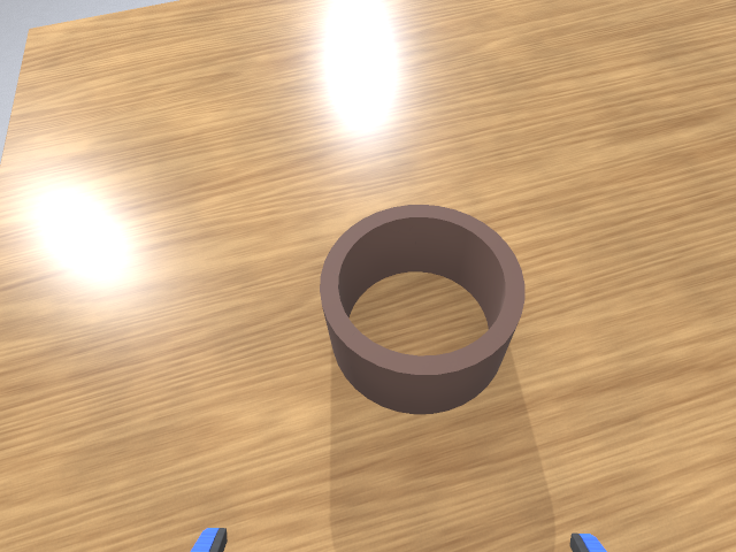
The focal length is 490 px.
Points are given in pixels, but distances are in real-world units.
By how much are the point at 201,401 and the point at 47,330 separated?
105mm

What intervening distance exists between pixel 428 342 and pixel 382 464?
67 mm

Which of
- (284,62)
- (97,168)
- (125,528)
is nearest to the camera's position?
(125,528)

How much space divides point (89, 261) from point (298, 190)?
13.7 centimetres

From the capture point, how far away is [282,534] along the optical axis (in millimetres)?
211

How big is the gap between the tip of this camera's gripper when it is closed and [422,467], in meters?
0.100

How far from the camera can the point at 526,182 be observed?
1.053ft

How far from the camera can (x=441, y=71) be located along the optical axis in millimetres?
394

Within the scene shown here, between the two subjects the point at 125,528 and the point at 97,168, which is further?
the point at 97,168

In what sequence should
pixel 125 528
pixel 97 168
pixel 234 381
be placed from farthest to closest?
1. pixel 97 168
2. pixel 234 381
3. pixel 125 528

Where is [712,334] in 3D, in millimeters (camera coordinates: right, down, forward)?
(179, 30, 253)

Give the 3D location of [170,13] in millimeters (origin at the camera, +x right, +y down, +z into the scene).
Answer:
(-189, -252, 470)

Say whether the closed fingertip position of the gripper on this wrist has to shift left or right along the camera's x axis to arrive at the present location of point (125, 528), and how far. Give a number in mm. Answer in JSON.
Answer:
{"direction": "left", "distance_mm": 115}

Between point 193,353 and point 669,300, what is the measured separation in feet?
0.850

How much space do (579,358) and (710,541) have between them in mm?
89

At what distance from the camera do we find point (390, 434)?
0.233 metres

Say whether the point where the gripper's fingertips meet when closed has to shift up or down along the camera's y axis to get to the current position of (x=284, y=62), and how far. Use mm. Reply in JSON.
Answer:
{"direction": "up", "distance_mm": 248}

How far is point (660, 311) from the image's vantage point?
0.861 feet

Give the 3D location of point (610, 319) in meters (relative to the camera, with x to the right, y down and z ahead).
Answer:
(0.129, 0.023, 0.261)

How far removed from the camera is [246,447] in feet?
0.762

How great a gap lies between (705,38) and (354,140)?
30.8 centimetres

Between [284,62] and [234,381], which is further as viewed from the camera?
[284,62]

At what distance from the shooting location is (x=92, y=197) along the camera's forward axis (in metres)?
0.333

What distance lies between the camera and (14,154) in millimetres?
362

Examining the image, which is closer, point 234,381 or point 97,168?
point 234,381

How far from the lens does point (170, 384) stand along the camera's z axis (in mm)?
252

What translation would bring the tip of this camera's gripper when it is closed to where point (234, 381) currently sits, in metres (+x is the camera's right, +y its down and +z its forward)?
(-0.077, -0.013, 0.125)
